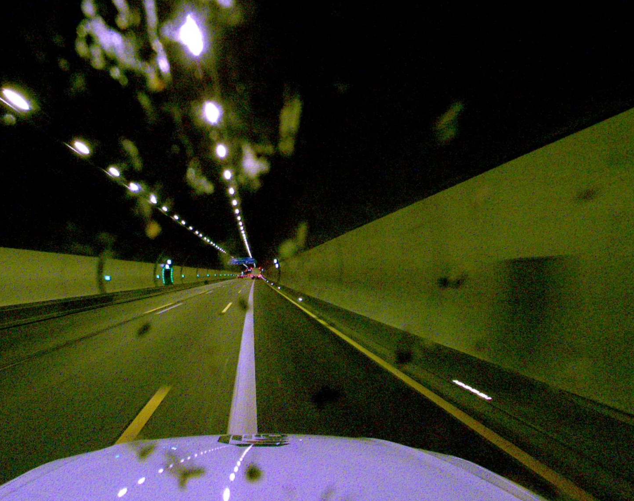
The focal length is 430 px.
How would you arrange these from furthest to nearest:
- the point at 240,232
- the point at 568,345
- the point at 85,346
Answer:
the point at 240,232, the point at 85,346, the point at 568,345

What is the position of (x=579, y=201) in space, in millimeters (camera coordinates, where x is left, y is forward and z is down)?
(-3016, 5688, -557)

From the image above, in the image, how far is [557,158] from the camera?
591cm

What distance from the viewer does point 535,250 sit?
6519 millimetres

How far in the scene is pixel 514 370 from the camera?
20.9ft

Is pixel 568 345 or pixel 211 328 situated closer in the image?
pixel 568 345

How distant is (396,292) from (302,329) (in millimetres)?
2726

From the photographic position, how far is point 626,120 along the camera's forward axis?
490cm

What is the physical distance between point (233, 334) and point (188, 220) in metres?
39.5

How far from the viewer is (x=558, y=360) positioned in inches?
225

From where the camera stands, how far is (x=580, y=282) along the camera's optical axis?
223 inches

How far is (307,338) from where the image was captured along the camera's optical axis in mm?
9838

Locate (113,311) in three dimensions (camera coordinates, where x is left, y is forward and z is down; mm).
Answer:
(8835, 17144, 2576)

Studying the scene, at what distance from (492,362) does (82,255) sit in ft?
98.6

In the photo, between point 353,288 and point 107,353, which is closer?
point 107,353

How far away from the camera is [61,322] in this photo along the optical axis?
41.2ft

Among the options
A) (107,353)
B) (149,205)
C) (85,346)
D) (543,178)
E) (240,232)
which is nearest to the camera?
(543,178)

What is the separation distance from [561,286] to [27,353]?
29.3 feet

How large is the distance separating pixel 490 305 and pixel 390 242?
530 cm

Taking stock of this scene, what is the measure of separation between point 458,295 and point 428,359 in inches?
69.0

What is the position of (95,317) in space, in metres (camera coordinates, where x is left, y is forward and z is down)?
(8.01, 14.21, 2.38)

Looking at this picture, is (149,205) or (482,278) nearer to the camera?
(482,278)

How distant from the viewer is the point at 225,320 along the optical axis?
13.6 metres
